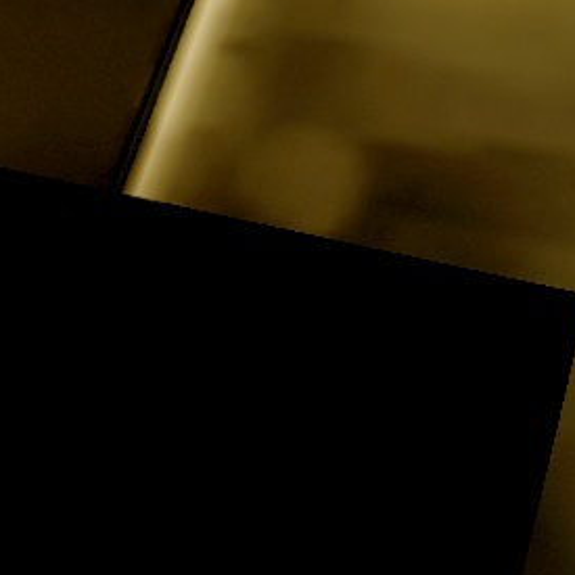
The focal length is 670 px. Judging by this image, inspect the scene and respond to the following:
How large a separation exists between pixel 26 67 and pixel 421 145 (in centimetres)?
126

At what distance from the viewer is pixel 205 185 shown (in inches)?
70.4

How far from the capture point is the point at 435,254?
150cm

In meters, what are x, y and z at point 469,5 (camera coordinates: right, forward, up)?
(0.47, 1.62, 0.71)

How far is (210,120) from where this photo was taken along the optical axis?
6.02 ft

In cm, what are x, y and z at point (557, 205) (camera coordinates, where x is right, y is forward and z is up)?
(61, 142, 19)

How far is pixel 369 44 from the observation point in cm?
171

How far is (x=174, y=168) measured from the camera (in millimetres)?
1839

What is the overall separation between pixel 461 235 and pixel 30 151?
1270 mm

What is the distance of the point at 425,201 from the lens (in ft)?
5.05

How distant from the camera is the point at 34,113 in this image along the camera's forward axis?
2076 millimetres

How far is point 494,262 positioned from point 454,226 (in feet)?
0.42

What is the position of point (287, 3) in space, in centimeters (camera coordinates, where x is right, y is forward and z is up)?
(2, 184, 78)

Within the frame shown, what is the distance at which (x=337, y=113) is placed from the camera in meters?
1.69

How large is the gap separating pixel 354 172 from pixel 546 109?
0.48 meters

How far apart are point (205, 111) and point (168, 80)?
17 centimetres

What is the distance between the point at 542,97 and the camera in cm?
149
